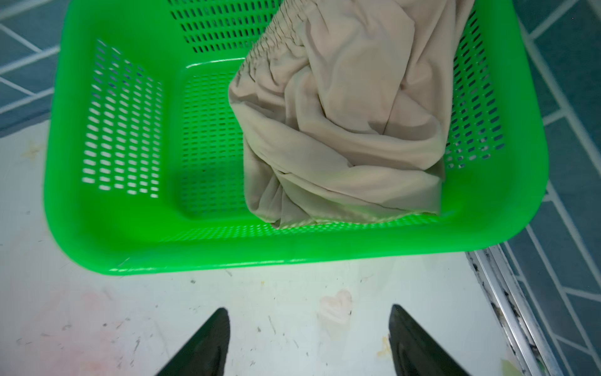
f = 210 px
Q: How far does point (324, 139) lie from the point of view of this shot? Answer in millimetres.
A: Depth: 194 millimetres.
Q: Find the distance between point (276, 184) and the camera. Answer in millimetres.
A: It's 212 millimetres away.
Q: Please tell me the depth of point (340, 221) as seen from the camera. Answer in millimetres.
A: Maybe 185 millimetres.
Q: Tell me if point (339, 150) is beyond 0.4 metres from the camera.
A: no
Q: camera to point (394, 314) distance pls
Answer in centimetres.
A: Its depth is about 8.8 centimetres.
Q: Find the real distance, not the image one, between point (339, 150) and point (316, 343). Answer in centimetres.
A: Straight line: 19.1 centimetres.
